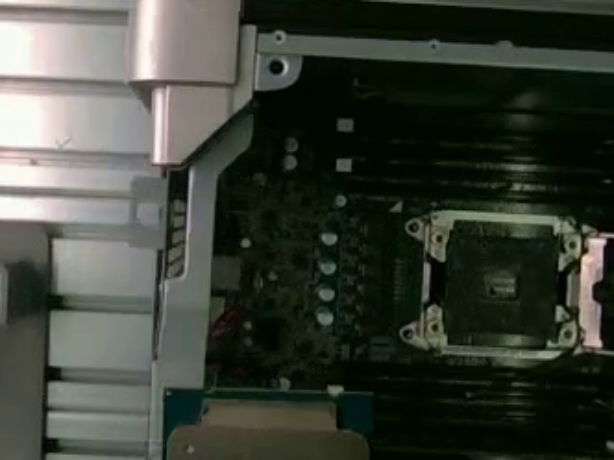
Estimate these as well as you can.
Compute the depth of point 250,222 in camera coordinates.
1. 0.72m
2. 0.21m
3. 0.38m
=> 3
Taking depth into account, what's the distance between point 250,222 and point 428,224?
1. 0.09m
2. 0.04m
3. 0.02m
4. 0.01m
=> 1
At what distance from the camera does point 224,58 appear?
1. 0.71m
2. 0.23m
3. 0.49m
4. 0.34m
=> 2
What depth would a depth sensor at the camera report for point 263,235?
1. 0.38m
2. 0.61m
=> 1
Depth reading at point 546,82?
1. 0.27m
2. 0.40m
=> 1
Looking at this photo, what's the depth of point 387,350?
1. 0.20m
2. 0.10m
3. 0.39m
=> 3
Distance, point 387,350 to point 592,220?
1. 0.35m
2. 0.21m
3. 0.13m
=> 3
Tell me the distance from the camera to point 428,224.
1. 0.21m
2. 0.39m
3. 0.11m
4. 0.06m
=> 2
